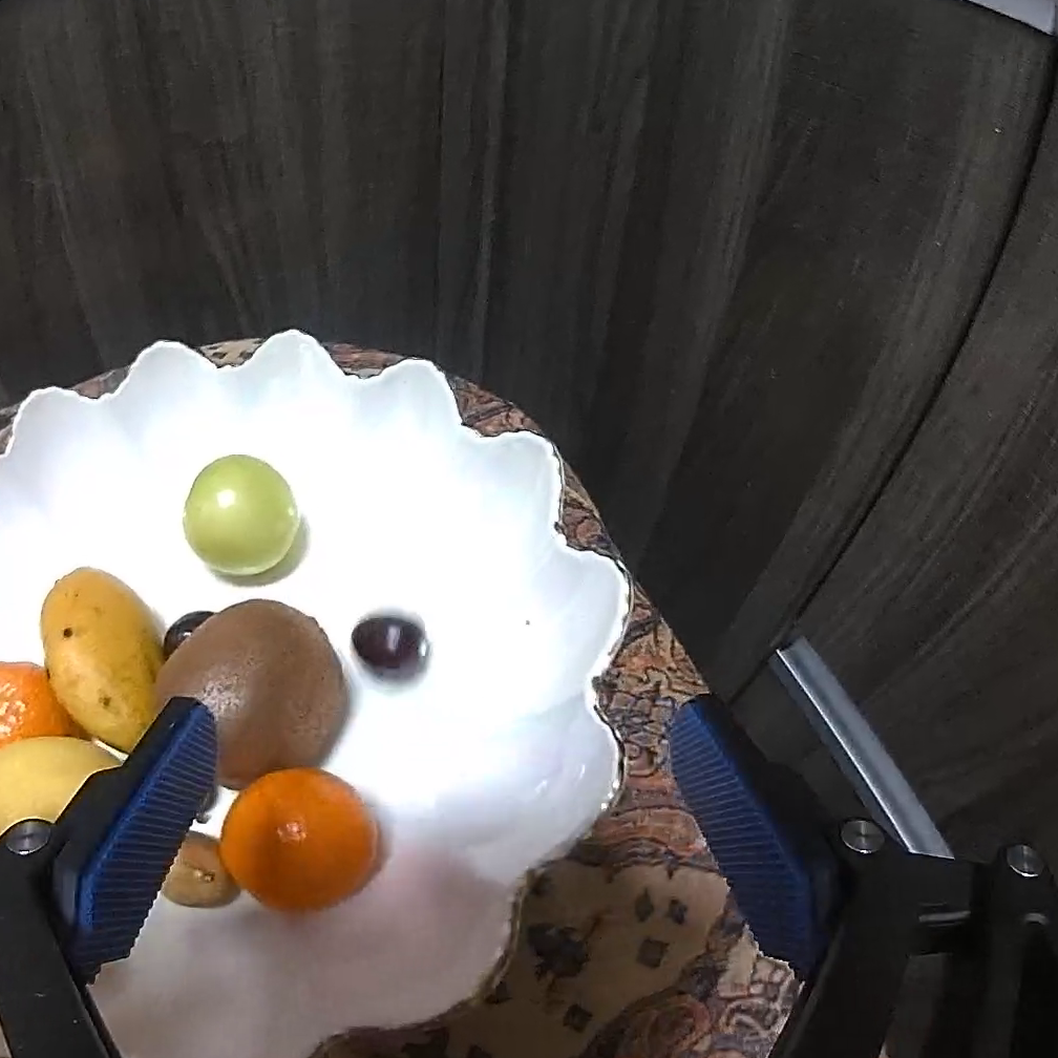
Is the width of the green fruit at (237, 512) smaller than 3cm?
no
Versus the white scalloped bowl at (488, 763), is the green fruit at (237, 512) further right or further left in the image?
left
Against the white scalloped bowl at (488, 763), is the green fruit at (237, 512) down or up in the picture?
up
